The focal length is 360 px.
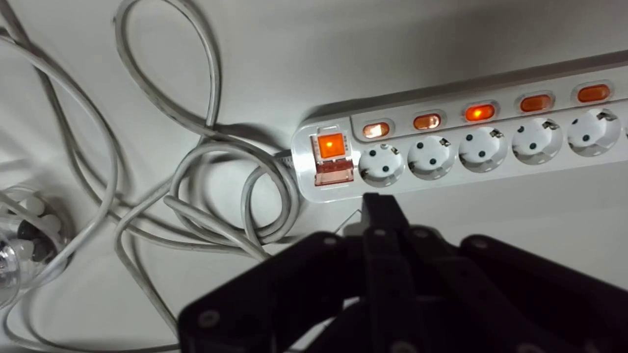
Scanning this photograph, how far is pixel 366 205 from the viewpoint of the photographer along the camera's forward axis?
158mm

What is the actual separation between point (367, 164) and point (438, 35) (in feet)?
0.42

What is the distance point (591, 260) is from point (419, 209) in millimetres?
181

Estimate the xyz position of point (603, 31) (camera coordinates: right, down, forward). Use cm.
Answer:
(23.9, -12.2, 30.0)

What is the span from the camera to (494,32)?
0.31 metres

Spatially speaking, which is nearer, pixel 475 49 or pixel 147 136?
pixel 475 49

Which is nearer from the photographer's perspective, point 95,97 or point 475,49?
point 475,49

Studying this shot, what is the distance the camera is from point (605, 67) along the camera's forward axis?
287 mm

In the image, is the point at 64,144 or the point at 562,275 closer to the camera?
the point at 562,275

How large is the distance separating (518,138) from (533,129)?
0.043 feet

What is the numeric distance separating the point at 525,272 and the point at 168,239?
36.8 cm

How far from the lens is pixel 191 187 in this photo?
1.242ft

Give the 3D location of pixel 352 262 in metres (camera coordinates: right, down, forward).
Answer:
(0.012, 0.029, 0.123)

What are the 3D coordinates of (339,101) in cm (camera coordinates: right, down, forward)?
(2.2, -7.2, 33.7)

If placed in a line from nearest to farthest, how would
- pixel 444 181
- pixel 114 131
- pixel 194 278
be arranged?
pixel 444 181 → pixel 114 131 → pixel 194 278

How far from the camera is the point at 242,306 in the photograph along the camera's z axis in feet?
0.29

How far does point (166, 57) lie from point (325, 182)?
190 millimetres

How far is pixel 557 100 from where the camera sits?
28.6 centimetres

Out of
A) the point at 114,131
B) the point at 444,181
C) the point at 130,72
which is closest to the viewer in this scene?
the point at 444,181

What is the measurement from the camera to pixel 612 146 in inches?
11.37

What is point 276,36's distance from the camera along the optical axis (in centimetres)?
32.4

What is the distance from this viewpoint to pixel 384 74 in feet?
1.07

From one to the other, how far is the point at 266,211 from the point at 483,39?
25.8 centimetres
